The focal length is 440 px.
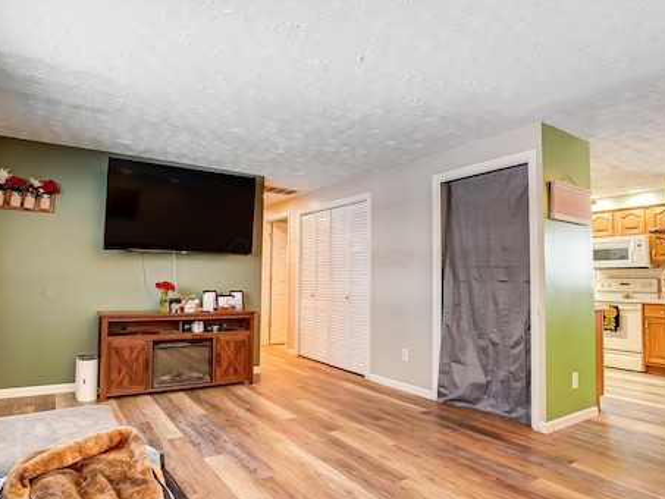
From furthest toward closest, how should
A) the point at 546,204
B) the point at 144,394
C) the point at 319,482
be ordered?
the point at 144,394 > the point at 546,204 > the point at 319,482

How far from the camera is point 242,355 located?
15.0 ft

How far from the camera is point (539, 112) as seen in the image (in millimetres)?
3175

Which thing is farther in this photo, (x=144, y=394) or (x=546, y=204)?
(x=144, y=394)

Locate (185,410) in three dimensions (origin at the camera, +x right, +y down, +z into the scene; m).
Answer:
(-1.23, 1.35, 3.62)

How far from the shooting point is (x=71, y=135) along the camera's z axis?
3.78 metres

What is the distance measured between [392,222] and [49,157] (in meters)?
3.43

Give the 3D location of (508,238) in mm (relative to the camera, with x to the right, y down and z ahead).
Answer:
(1435, -89, 3617)

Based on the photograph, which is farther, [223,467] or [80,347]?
[80,347]

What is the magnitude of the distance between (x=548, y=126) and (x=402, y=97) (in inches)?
51.1

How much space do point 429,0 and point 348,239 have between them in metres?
3.54

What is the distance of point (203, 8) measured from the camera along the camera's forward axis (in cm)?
199

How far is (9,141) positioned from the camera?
3.88 m

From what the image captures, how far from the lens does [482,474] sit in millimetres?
2513

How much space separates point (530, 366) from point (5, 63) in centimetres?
406

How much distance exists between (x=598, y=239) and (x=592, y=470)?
4.56 m

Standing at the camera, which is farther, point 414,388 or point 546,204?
point 414,388

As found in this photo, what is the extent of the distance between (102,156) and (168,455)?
3.04m

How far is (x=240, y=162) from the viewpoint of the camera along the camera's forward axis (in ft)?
14.9

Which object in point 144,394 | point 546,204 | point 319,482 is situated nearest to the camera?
point 319,482

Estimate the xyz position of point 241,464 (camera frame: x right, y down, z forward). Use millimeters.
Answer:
(-541, 1275, 2568)

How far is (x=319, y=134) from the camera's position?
3652 millimetres

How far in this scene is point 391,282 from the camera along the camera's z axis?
468cm
